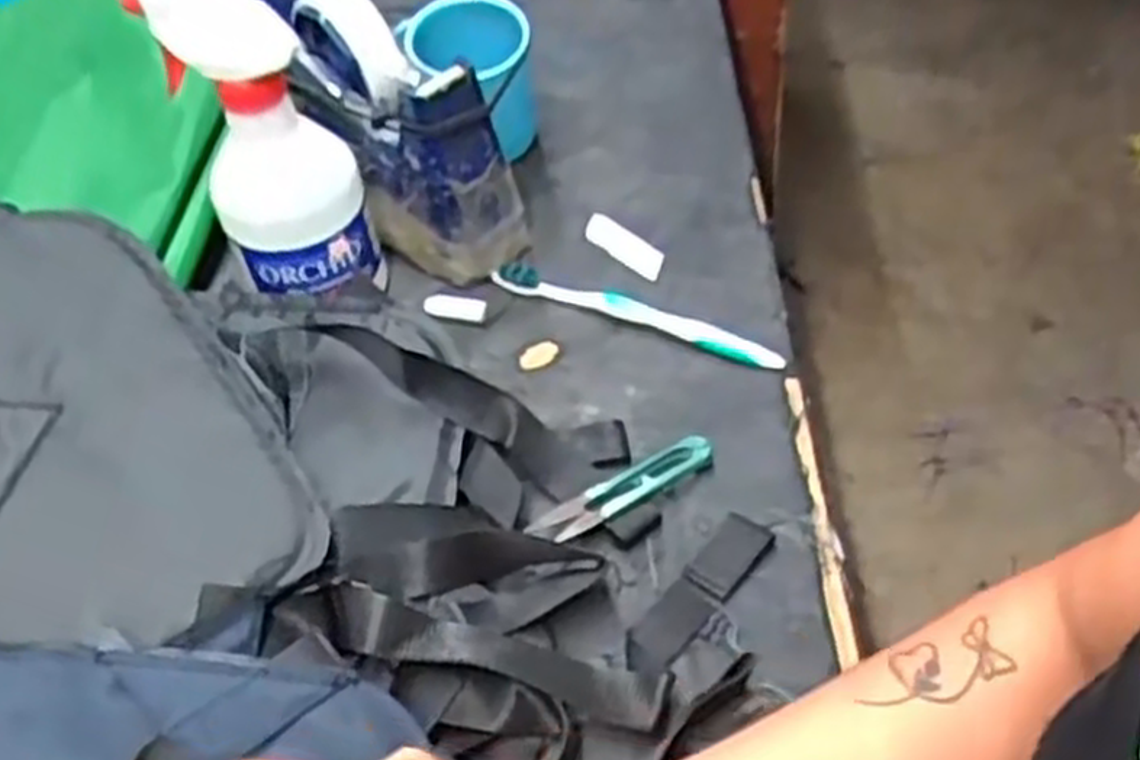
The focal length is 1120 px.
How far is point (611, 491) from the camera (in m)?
0.558
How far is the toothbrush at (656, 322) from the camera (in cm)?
63.7
